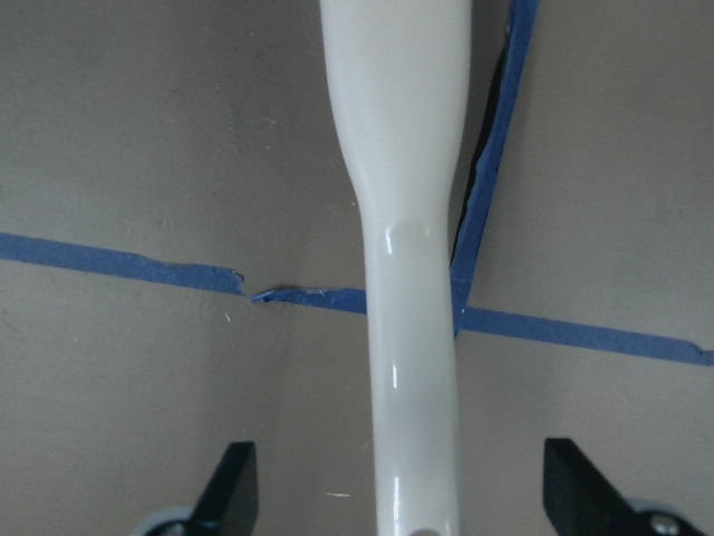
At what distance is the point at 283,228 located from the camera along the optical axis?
0.193 metres

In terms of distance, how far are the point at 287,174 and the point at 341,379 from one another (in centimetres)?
8.5

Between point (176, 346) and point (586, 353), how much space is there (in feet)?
0.545

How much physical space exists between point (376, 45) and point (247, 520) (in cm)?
12.7

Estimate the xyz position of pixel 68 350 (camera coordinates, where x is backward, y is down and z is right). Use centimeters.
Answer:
(-20.3, 3.4, -11.6)

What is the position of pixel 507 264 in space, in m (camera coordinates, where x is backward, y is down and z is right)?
(-0.201, 0.000, 0.056)

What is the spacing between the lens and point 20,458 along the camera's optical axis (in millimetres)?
215

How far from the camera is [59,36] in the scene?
172 millimetres

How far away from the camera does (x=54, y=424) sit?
0.695 feet

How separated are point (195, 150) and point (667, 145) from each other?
17.3 centimetres

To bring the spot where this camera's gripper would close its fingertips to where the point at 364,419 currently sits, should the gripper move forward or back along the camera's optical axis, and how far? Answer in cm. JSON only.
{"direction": "forward", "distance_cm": 5.8}

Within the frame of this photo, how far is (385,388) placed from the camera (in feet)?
0.449

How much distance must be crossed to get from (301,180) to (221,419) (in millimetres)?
105

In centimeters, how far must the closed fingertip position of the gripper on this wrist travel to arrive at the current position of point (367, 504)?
8.4

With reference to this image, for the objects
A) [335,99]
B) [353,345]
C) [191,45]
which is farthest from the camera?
[353,345]

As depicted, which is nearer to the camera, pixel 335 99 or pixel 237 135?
pixel 335 99

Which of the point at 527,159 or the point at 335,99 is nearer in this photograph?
the point at 335,99

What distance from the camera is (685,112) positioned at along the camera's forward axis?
0.187 metres

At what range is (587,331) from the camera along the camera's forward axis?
0.210m

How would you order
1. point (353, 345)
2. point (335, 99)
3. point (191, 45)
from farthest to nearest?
point (353, 345)
point (191, 45)
point (335, 99)

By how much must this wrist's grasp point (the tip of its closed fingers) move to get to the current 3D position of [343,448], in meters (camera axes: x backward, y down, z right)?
(-0.061, 0.018, -0.020)

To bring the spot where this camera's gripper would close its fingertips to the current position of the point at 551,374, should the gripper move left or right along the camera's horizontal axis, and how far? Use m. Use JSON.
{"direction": "right", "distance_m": 0.067}

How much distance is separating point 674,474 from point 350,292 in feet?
0.558

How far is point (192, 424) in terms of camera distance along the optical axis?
214mm

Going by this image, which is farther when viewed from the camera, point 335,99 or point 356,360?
point 356,360

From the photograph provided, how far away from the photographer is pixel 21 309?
19.8cm

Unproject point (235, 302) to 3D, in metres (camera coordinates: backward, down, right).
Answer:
(-0.201, 0.015, -0.050)
